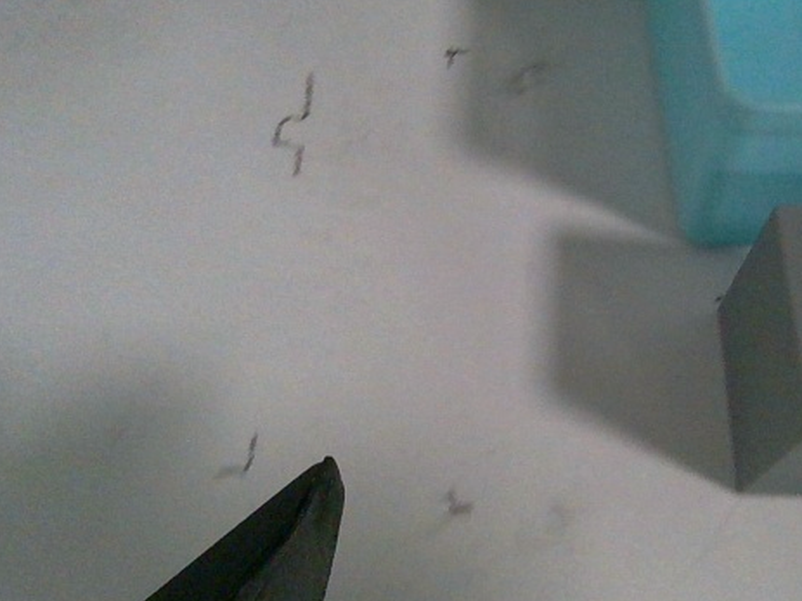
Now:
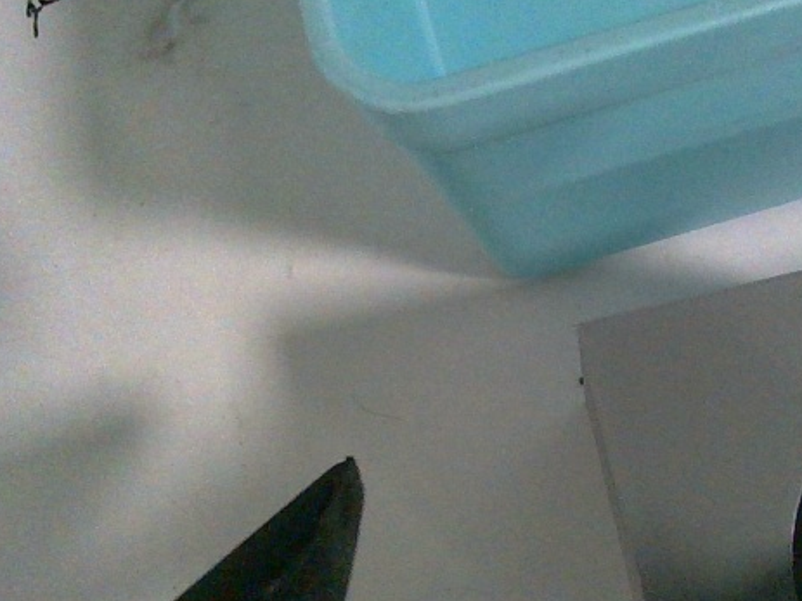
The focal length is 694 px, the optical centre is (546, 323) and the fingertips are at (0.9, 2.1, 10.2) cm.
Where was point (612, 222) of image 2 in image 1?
[762, 213]
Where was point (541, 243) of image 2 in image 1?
[727, 213]
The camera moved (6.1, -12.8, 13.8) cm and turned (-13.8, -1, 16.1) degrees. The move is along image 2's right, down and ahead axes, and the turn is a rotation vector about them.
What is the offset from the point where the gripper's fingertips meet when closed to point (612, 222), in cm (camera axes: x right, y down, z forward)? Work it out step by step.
Same point in image 1: (762, 213)
Lens distortion: small
Corrected for the turn = (762, 213) rotated by (13.8, 1, -16.1) degrees = (726, -32)
Shift in y = -32 - 222 = -254 px
Pixels from centre = -32 - 323 = -355 px
Depth = (focal length · move down - pixels from centre · move ahead) / shift = (694 · (-12.8) - (-355) · 13.8) / (-254) = (-8883.2 - (-4899)) / (-254) = -3984.2 / (-254) = 15.7 cm
Right of the camera = (x - centre x) · depth / focal length = (612 - 546) · 15.7 / 694 = 1.5 cm
Down from the camera = (y - centre y) · depth / focal length = (222 - 323) · 15.7 / 694 = -2.3 cm
Offset = (right, down, depth) - fingertips = (1.5, -2.3, 15.7) - (0.9, 2.1, 10.2) = (0.6, -4.4, 5.5) cm
Would closing now pinch that exact spot? no
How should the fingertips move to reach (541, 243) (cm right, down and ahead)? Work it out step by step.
Same point in image 1: (727, 213)
Lens distortion: small
Corrected for the turn = (727, 213) rotated by (13.8, 1, -16.1) degrees = (689, -21)
Shift in y = -21 - 243 = -264 px
Pixels from centre = -21 - 323 = -344 px
Depth = (focal length · move down - pixels from centre · move ahead) / shift = (694 · (-12.8) - (-344) · 13.8) / (-264) = (-8883.2 - (-4747.2)) / (-264) = -4136 / (-264) = 15.7 cm
Right of the camera = (x - centre x) · depth / focal length = (541 - 546) · 15.7 / 694 = -0.1 cm
Down from the camera = (y - centre y) · depth / focal length = (243 - 323) · 15.7 / 694 = -1.8 cm
Offset = (right, down, depth) - fingertips = (-0.1, -1.8, 15.7) - (0.9, 2.1, 10.2) = (-1.0, -3.9, 5.5) cm
Would closing now pinch that exact spot? no
